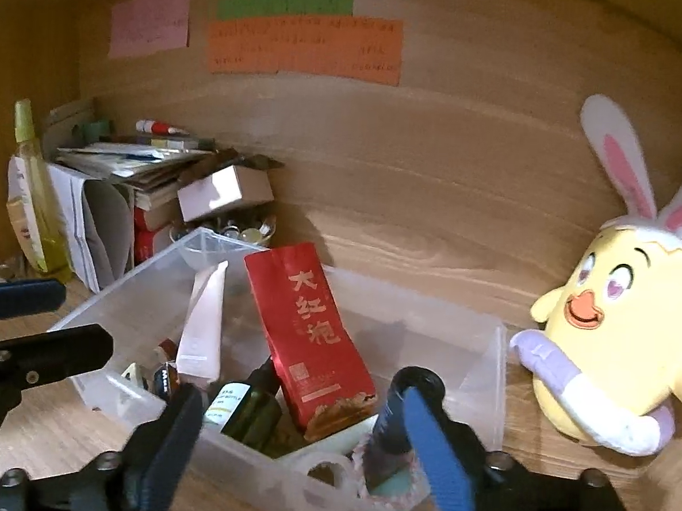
Query: which direction in depth does the translucent tape roll travel to get to the red tea pouch: farther from the camera or closer to it?
Result: farther
Query: Compared with 30 mm, is the red tea pouch wider? Reply YES or NO.
Result: YES
Query: In image coordinates, must the translucent tape roll move up or down to reach the red tea pouch?
Result: up
